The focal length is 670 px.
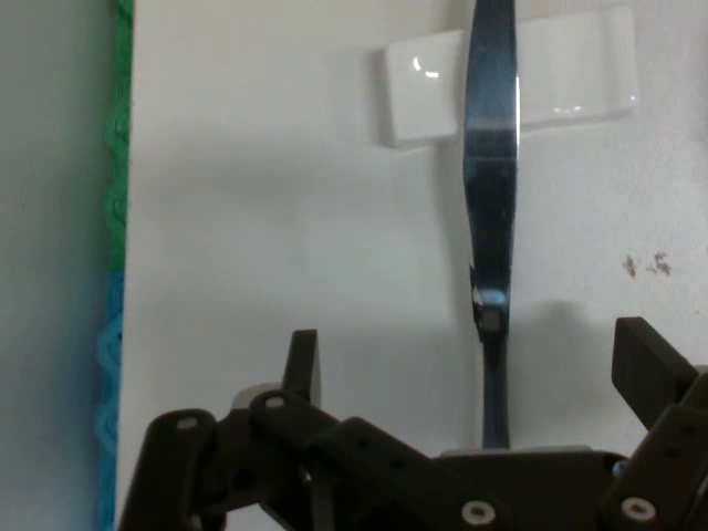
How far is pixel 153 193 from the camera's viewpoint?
0.793 feet

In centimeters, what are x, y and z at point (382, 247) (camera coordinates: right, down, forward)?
(0.9, -0.6, 23.0)

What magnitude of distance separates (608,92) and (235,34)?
0.12 meters

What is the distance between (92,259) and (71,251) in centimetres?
1.1

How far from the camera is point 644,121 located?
21.3cm

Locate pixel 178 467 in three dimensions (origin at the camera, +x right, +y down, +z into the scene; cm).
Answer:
(-2.9, 3.4, 11.2)

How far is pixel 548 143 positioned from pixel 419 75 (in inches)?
1.88

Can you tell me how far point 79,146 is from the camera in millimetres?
279

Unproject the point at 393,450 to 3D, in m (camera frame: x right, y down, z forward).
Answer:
(0.006, 0.030, 0.108)

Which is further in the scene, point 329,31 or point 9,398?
point 9,398

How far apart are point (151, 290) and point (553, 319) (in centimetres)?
14.2

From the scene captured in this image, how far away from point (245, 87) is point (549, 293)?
12.5cm

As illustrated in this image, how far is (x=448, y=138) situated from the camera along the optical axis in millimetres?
212

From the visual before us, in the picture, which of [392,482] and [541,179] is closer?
[392,482]

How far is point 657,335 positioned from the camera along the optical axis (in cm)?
16.5

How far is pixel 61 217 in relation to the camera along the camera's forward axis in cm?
28.0

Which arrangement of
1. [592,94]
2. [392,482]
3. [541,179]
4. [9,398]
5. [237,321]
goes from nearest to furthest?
[392,482] < [592,94] < [541,179] < [237,321] < [9,398]

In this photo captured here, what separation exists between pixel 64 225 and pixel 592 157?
0.21m

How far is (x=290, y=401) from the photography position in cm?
13.4

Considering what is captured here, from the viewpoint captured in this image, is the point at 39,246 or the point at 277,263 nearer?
the point at 277,263

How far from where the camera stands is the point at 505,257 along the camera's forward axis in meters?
0.22

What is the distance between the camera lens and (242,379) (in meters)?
0.24

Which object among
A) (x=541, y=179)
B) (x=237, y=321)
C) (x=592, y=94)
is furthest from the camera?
(x=237, y=321)
